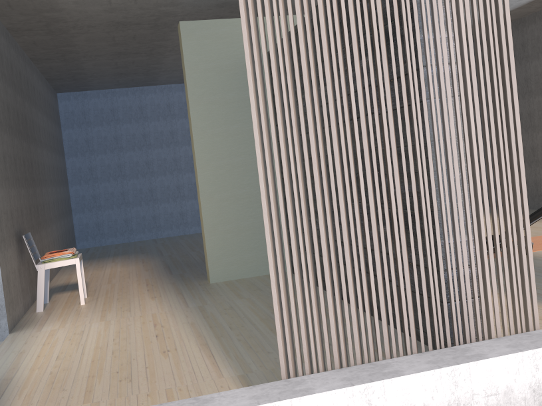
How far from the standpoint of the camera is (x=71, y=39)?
6.72m

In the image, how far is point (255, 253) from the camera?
228 inches

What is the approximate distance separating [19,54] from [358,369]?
5932mm

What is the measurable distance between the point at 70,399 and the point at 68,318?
6.49 feet

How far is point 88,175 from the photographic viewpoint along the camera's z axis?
10416 millimetres

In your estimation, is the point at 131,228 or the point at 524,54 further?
the point at 131,228

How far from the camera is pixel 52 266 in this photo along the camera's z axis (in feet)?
17.2

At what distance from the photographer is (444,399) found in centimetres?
212

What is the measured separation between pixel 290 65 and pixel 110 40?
5.35 m

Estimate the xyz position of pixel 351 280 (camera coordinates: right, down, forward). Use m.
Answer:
(0.30, 0.29, 2.24)

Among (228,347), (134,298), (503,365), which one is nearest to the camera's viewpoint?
(503,365)

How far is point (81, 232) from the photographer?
34.2 ft

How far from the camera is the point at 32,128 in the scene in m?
6.97

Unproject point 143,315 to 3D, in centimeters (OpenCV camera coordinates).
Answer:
(-100, 88, 464)

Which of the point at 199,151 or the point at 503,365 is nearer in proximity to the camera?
the point at 503,365

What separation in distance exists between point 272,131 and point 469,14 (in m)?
0.93

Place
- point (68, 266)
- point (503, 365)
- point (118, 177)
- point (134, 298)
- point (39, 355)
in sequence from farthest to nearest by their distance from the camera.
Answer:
1. point (118, 177)
2. point (68, 266)
3. point (134, 298)
4. point (39, 355)
5. point (503, 365)

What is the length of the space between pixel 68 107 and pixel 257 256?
6.08 meters

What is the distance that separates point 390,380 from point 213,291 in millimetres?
3359

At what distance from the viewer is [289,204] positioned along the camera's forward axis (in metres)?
2.17

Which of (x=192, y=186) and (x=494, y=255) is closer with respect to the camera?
(x=494, y=255)

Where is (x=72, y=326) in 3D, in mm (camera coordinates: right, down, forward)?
(-1522, 949, 4520)

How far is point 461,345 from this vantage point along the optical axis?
7.63 ft
